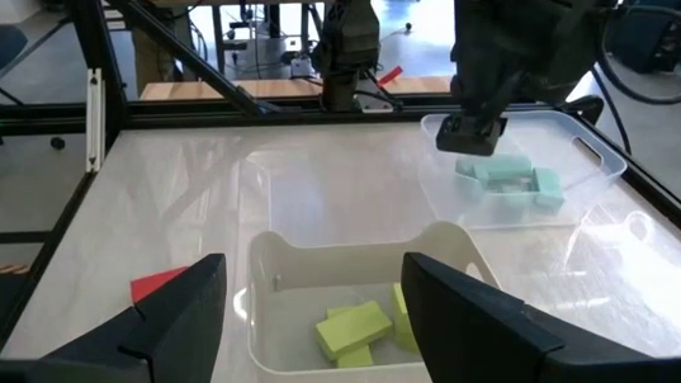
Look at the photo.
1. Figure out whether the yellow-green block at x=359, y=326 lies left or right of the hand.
right
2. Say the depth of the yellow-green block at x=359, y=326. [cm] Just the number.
34.7
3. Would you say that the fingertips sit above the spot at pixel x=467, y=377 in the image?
yes
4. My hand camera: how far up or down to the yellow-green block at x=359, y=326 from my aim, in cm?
16.3 down
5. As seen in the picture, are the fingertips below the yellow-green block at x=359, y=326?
no
